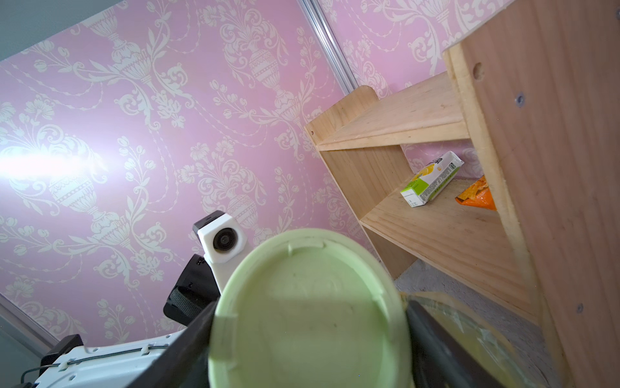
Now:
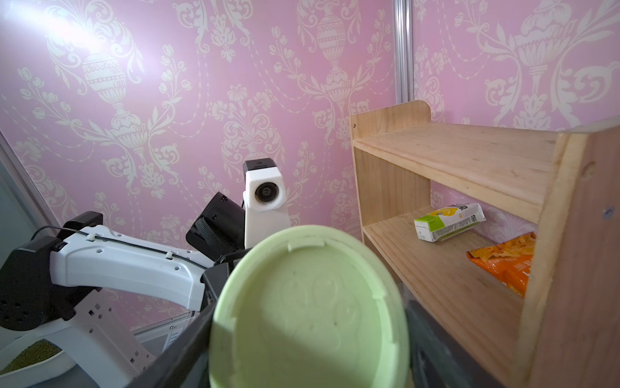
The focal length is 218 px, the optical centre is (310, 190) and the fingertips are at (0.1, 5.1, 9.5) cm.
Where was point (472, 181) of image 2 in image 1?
[411, 129]
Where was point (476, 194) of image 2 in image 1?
[417, 138]
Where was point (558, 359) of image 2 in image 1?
[558, 253]
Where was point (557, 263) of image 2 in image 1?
[500, 163]
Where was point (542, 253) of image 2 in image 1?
[485, 160]
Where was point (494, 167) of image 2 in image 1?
[427, 109]
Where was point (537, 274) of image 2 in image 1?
[492, 181]
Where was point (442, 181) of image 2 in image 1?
[390, 142]
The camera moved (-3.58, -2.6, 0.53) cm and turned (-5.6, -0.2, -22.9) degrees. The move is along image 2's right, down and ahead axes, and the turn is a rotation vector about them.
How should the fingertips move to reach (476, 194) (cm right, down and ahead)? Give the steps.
In image 1: (417, 138)
Lens distortion: small
Without the rotation = (417, 138) rotated by (5.6, 0.2, 22.9) degrees = (436, 163)
Disparity in x = 436 - 476 = -40 px
Pixels from centre = 436 - 310 = 126 px
Depth = (focal length · move right - pixels from centre · move ahead) / disparity = (218 · (-3.58) - 126 · 0.53) / (-40) = (-780.44 - 66.78) / (-40) = -847.22 / (-40) = 21.2 cm
Right of the camera = (x - centre x) · depth / focal length = (476 - 310) · 21.2 / 218 = 16.1 cm
Down from the camera = (y - centre y) · depth / focal length = (194 - 190) · 21.2 / 218 = 0.4 cm
From the fingertips = (right, down, depth) - fingertips = (16.1, 0.4, 21.2) - (0.1, 5.1, 9.5) = (16.0, -4.7, 11.7) cm
If I closed now, would that point be between the fingertips? no
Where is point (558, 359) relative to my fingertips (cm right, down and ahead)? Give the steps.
In image 1: (558, 253)
Lens distortion: small
Without the rotation = (558, 253) rotated by (5.6, 0.2, 22.9) degrees = (511, 318)
Disparity in x = 511 - 558 = -47 px
Pixels from centre = 511 - 310 = 201 px
Depth = (focal length · move right - pixels from centre · move ahead) / disparity = (218 · (-3.58) - 201 · 0.53) / (-47) = (-780.44 - 106.53) / (-47) = -886.97 / (-47) = 18.9 cm
Right of the camera ≈ 21.6 cm
Down from the camera ≈ 13.8 cm
From the fingertips = (right, down, depth) - fingertips = (21.6, 13.8, 18.9) - (0.1, 5.1, 9.5) = (21.5, 8.7, 9.4) cm
If I closed now, would that point be between the fingertips? no
